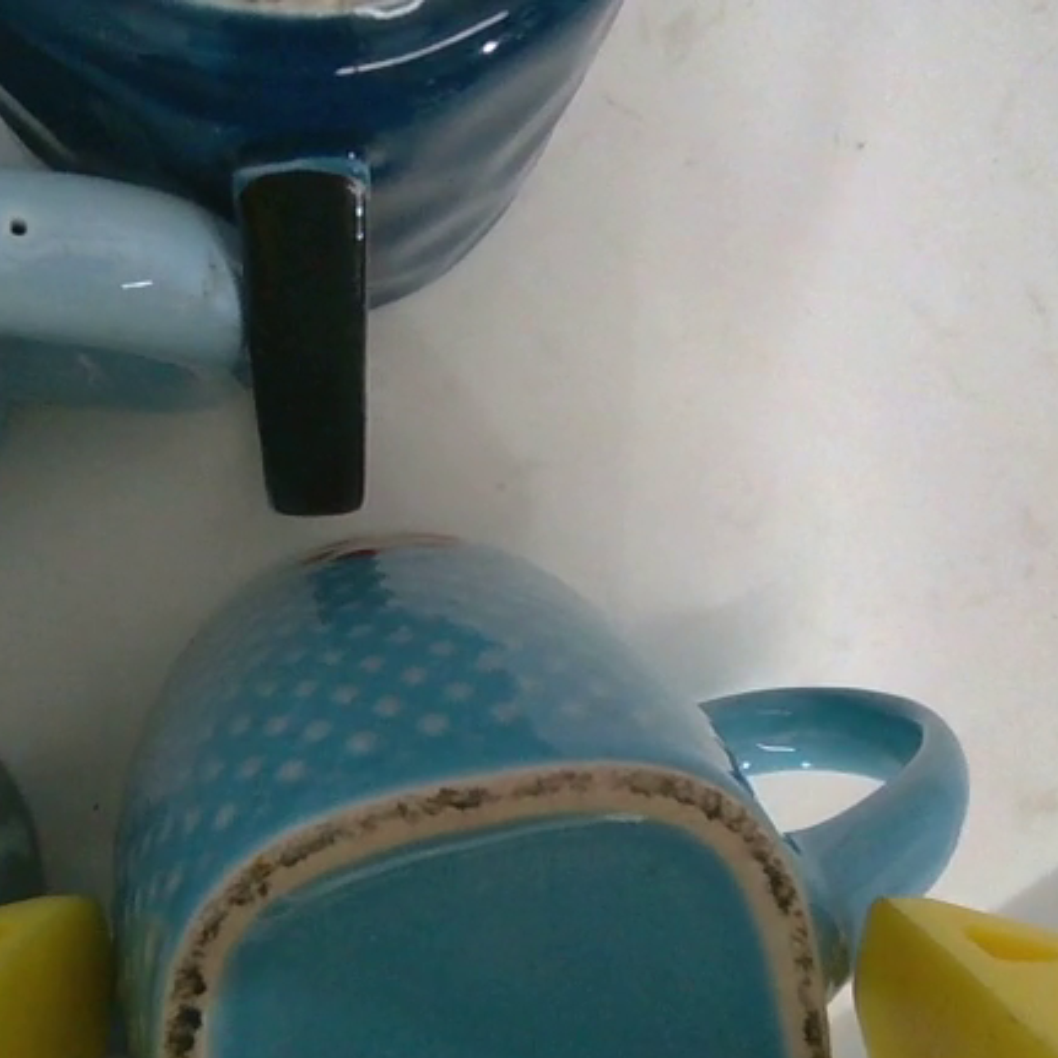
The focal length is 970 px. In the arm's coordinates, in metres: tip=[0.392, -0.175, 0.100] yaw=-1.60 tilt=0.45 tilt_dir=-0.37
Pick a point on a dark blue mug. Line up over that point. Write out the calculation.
Dark blue mug: at (364, 136)
Spot straight below the gripper: (484, 953)
Error right in the image ≈ -0.011 m
Error up in the image ≈ 0.078 m
Image right, in the arm's axes = (cos(yaw), sin(yaw)) = (cos(-1.60), sin(-1.60)) = (-0.029, -1.000)
Image up, in the arm's axes = (-sin(yaw), cos(yaw)) = (1.000, -0.029)
Move = error right * image right + error up * image up = -0.011 * (-0.029, -1.000) + 0.078 * (1.000, -0.029) = (0.078, 0.009) m
Target = tip + move = (0.392, -0.175) + (0.078, 0.009) = (0.470, -0.166) m
Distance to move = sqrt(0.078^2 + 0.009^2) = 0.079 m
Lined up before moving (within 0.02 m)? 0.079 >= 0.02, so no
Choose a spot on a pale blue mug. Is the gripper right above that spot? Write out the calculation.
Pale blue mug: at (467, 909)
Spot straight below the gripper: (484, 953)
Error right in the image ≈ -0.005 m
Error up in the image ≈ 0.013 m
Image right, in the arm's axes = (cos(yaw), sin(yaw)) = (cos(-1.60), sin(-1.60)) = (-0.029, -1.000)
Image up, in the arm's axes = (-sin(yaw), cos(yaw)) = (1.000, -0.029)
Move = error right * image right + error up * image up = -0.005 * (-0.029, -1.000) + 0.013 * (1.000, -0.029) = (0.013, 0.005) m
Target = tip + move = (0.392, -0.175) + (0.013, 0.005) = (0.405, -0.170) m
Distance to move = sqrt(0.013^2 + 0.005^2) = 0.014 m
Lined up (within 0.02 m)? 0.014 < 0.02, so yes
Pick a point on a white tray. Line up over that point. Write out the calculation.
White tray: at (838, 357)
Spot straight below the gripper: (484, 953)
Error right in the image ≈ 0.080 m
Error up in the image ≈ 0.076 m
Image right, in the arm's axes = (cos(yaw), sin(yaw)) = (cos(-1.60), sin(-1.60)) = (-0.029, -1.000)
Image up, in the arm's axes = (-sin(yaw), cos(yaw)) = (1.000, -0.029)
Move = error right * image right + error up * image up = 0.080 * (-0.029, -1.000) + 0.076 * (1.000, -0.029) = (0.074, -0.082) m
Target = tip + move = (0.392, -0.175) + (0.074, -0.082) = (0.466, -0.257) m
Distance to move = sqrt(0.074^2 + (-0.082)^2) = 0.110 m
Lined up before moving (within 0.02 m)? 0.110 >= 0.02, so no
